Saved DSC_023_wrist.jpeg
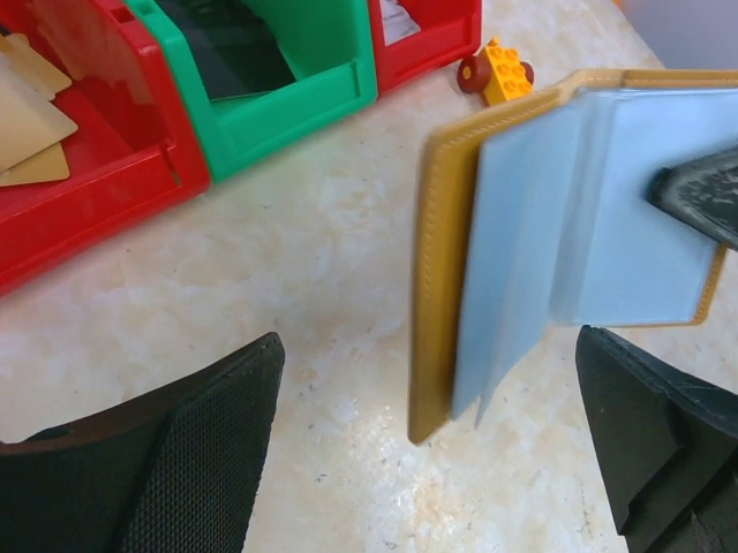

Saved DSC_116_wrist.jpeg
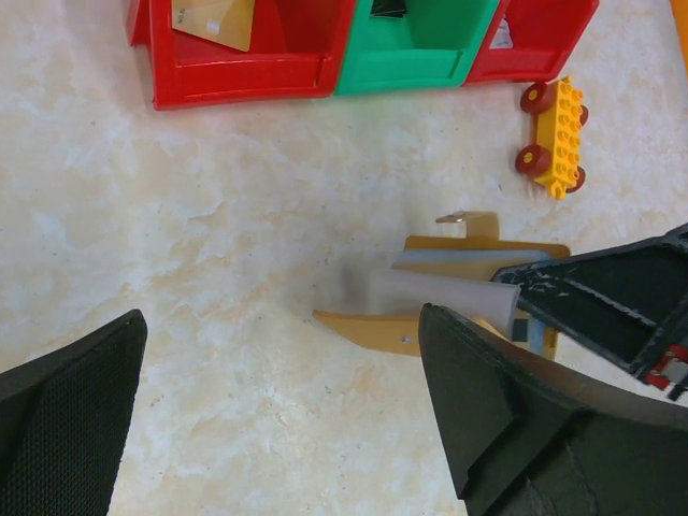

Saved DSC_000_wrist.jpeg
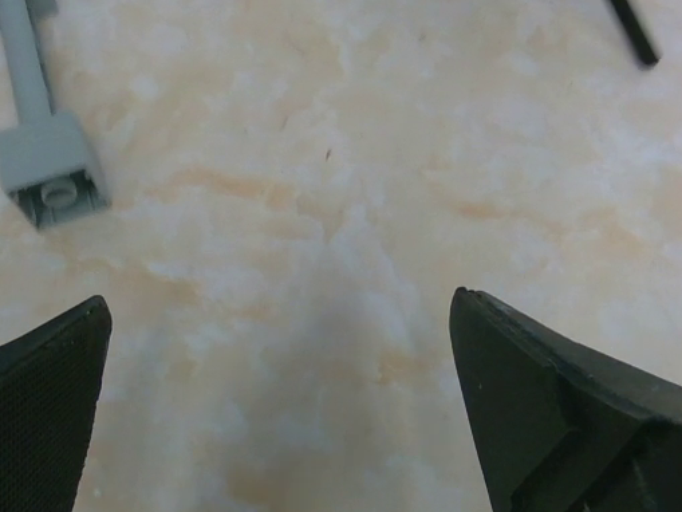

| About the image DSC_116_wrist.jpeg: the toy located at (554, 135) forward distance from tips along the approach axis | 26.7 centimeters |
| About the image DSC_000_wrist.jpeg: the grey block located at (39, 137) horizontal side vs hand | left |
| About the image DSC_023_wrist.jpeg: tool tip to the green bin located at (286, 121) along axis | 15.3 centimeters |
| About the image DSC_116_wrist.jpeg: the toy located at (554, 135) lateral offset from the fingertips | right by 23.5 centimeters |
